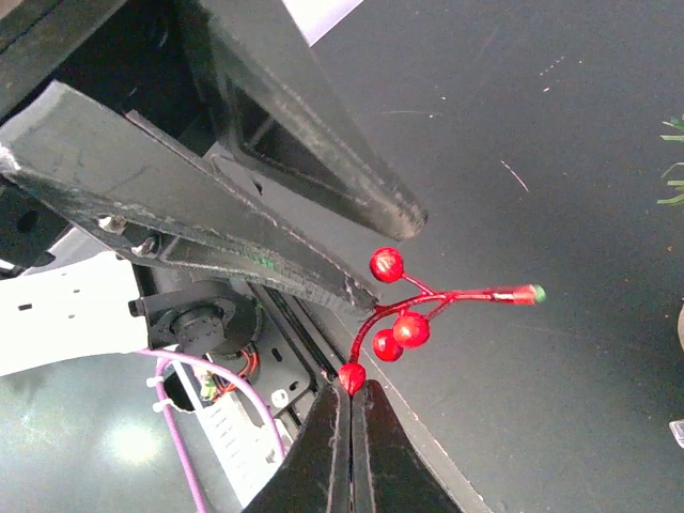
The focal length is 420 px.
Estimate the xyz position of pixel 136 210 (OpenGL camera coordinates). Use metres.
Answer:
(-0.038, 0.009, -0.078)

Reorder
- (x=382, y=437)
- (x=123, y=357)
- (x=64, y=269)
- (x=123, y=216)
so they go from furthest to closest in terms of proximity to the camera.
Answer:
(x=123, y=357) → (x=64, y=269) → (x=123, y=216) → (x=382, y=437)

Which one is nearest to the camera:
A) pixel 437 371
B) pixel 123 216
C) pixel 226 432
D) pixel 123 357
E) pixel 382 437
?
pixel 382 437

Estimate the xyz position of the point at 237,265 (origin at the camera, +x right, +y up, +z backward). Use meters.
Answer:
(-0.027, -0.002, -0.112)

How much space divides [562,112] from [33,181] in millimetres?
448

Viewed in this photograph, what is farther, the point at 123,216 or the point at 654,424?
the point at 654,424

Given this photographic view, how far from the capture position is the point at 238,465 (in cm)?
38.6

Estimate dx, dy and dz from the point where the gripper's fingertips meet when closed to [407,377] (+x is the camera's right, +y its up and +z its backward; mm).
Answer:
(59, -72, -271)

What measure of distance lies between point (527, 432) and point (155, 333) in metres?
0.295

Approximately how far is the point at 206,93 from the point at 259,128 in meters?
0.017

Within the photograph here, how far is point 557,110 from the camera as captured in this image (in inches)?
16.04

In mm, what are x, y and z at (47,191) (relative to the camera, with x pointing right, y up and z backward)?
(-57, 13, -81)

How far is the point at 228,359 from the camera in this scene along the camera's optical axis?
1.340 ft

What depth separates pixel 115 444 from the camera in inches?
17.13

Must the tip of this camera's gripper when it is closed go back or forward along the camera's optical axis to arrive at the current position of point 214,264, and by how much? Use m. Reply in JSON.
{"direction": "forward", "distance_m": 0.020}

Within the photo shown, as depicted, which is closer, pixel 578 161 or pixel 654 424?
pixel 654 424

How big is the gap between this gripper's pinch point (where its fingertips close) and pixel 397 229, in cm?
4.3

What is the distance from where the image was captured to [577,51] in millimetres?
422

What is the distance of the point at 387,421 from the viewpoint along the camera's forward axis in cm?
7.1

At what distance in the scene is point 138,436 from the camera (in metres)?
0.429

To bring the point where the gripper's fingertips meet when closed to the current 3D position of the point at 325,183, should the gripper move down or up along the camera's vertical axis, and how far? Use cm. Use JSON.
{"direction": "up", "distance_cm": 5.3}

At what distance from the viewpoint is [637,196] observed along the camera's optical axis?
0.356 meters

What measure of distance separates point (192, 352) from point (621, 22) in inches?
20.45

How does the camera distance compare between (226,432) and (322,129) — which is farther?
(226,432)

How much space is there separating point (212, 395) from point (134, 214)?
36.7cm

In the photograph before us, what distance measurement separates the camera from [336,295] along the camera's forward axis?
0.099m

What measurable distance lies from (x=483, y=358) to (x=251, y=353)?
0.699 ft
